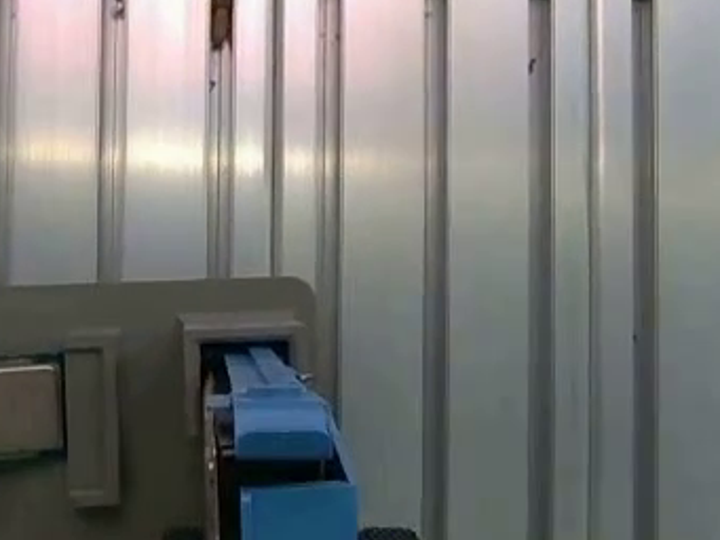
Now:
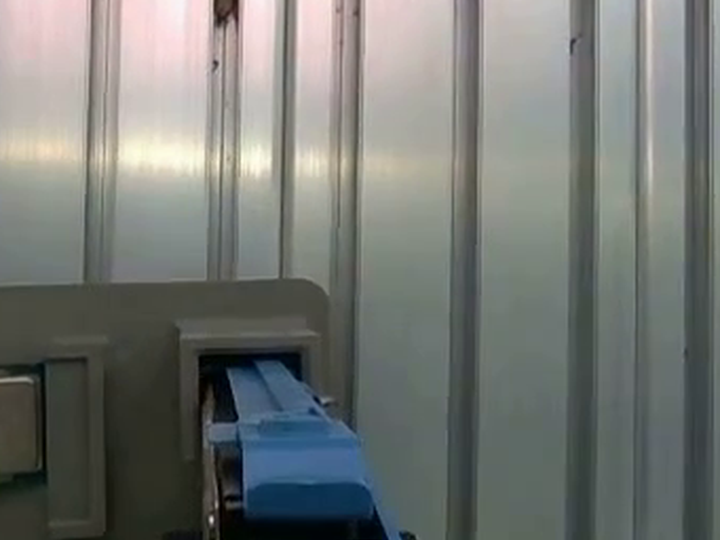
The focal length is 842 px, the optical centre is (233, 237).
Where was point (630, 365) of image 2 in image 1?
[584, 350]
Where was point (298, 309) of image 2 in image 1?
[287, 303]
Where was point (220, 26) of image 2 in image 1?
[216, 51]
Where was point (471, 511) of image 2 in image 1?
[444, 481]
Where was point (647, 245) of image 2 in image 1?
[599, 243]
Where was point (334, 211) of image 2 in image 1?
[319, 218]
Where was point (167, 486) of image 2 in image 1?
[173, 460]
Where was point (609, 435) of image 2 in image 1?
[566, 413]
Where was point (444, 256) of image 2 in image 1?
[417, 254]
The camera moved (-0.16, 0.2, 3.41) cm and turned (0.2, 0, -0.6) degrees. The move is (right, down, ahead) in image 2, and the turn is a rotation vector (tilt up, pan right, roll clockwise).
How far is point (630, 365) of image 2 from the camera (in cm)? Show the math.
Match in image 1: (584, 350)
Lens distortion: small
Corrected for the turn = (584, 350) rotated by (-0.2, 0, 0.6) degrees = (583, 357)
Disparity in x = 583 - 630 = -47 px
Pixels from centre = 583 - 233 = 350 px
Depth = (focal length × move right - pixels from centre × move ahead) / disparity = (842 × (-0.16) - 350 × 3.41) / (-47) = (-134.72 - 1193.5) / (-47) = -1328.22 / (-47) = 28.3 cm
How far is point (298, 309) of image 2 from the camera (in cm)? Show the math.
Match in image 1: (287, 303)
Lens distortion: small
Corrected for the turn = (287, 303) rotated by (-0.2, 0, 0.6) degrees = (286, 307)
Disparity in x = 286 - 298 = -12 px
Pixels from centre = 286 - 233 = 53 px
Depth = (focal length × move right - pixels from centre × move ahead) / disparity = (842 × (-0.16) - 53 × 3.41) / (-12) = (-134.72 - 180.73) / (-12) = -315.45 / (-12) = 26.3 cm
